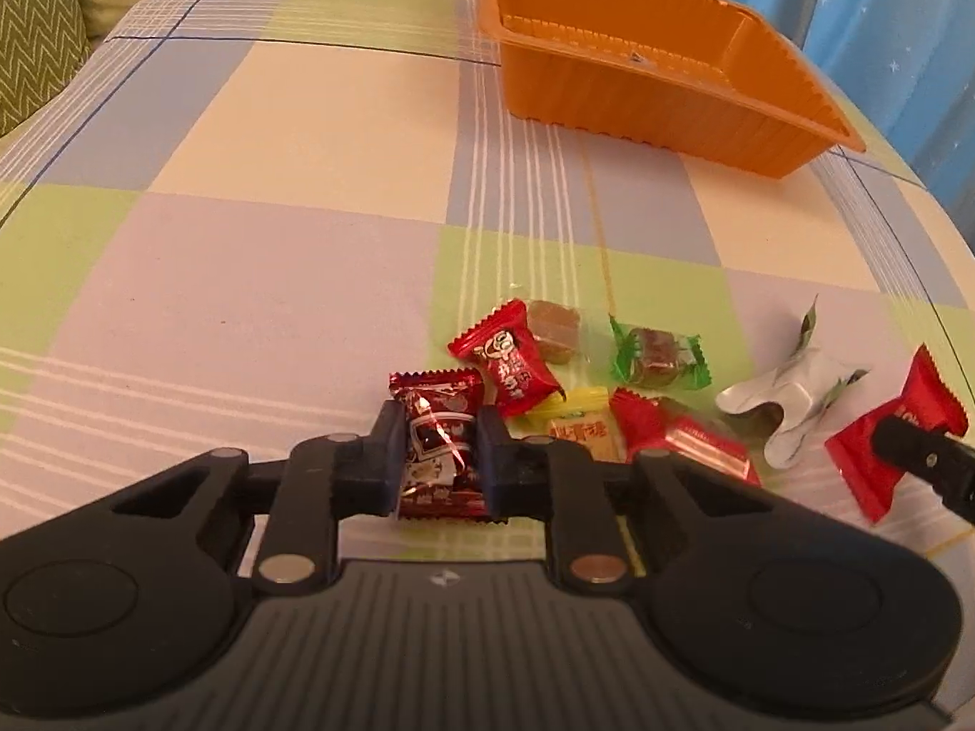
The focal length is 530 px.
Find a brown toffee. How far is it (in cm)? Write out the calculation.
Location: (554, 328)
Edges: (553, 303), (553, 364)
Apparent size = 364 − 303 = 61 px
Actual size ≈ 2.4 cm
Depth = focal length × actual size ÷ apparent size = 530 × 2.4 ÷ 61 = 20.9 cm
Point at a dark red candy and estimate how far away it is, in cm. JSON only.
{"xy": [437, 403], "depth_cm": 15.1}
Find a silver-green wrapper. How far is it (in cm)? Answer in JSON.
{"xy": [786, 400], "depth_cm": 17.3}
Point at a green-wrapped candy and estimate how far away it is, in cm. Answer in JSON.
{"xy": [658, 360], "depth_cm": 18.9}
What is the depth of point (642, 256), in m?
0.248
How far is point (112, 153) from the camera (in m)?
0.244
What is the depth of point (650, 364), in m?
0.188
